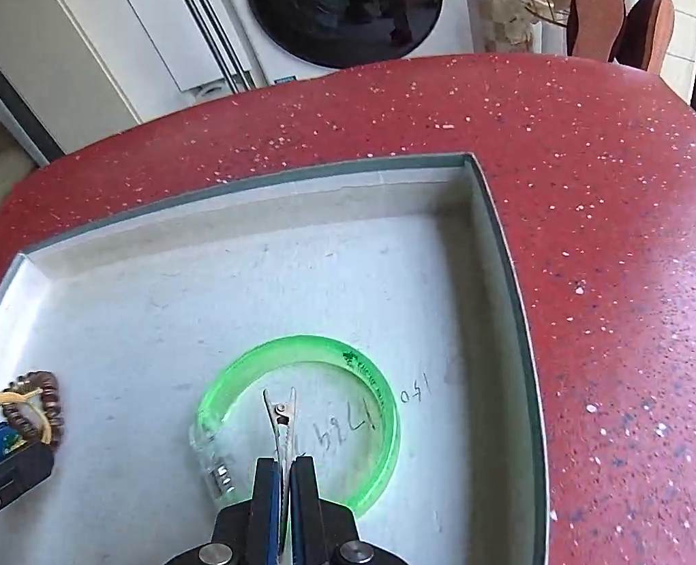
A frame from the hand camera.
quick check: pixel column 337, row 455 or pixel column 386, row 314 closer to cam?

Pixel column 337, row 455

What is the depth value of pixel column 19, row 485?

115 millimetres

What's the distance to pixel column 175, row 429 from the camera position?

156 millimetres

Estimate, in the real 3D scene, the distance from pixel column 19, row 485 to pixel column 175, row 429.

74 millimetres

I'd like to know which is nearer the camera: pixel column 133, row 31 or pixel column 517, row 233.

Pixel column 517, row 233

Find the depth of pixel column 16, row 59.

676 millimetres

